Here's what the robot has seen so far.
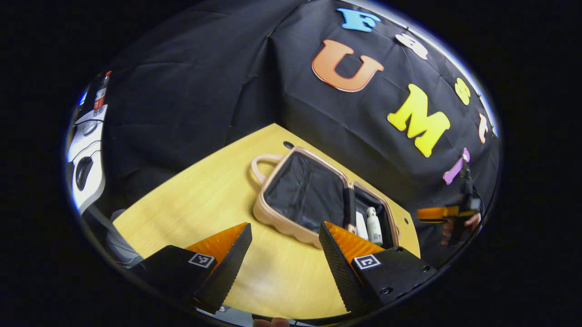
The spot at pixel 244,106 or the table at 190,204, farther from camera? As for the spot at pixel 244,106 and the table at 190,204, the farther away is the spot at pixel 244,106.
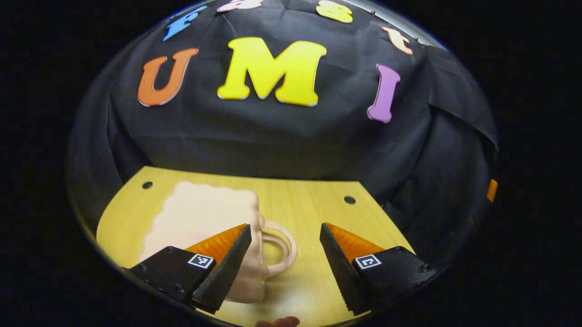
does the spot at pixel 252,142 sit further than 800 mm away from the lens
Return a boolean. false
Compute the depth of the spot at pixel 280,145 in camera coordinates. From the lens, the spot at pixel 280,145 is about 511 mm away.
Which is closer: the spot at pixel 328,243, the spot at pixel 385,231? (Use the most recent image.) The nearer to the camera, of the spot at pixel 328,243 and the spot at pixel 385,231, is the spot at pixel 328,243.
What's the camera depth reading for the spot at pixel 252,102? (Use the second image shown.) From where the picture was taken, the spot at pixel 252,102 is about 413 mm away.
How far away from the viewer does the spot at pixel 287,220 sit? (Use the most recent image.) Along the camera's viewing axis, the spot at pixel 287,220 is 408 mm out.
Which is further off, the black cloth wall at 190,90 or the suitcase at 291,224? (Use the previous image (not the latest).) Checking the black cloth wall at 190,90 against the suitcase at 291,224, the farther from the camera turns out to be the black cloth wall.
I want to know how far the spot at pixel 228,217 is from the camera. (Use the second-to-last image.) The distance from the camera to the spot at pixel 228,217 is 233 mm.
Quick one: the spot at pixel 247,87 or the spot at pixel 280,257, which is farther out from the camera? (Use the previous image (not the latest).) Between the spot at pixel 280,257 and the spot at pixel 247,87, the object deeper in the scene is the spot at pixel 247,87.
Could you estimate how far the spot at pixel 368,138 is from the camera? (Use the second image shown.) Measured from the camera, the spot at pixel 368,138 is 543 mm away.
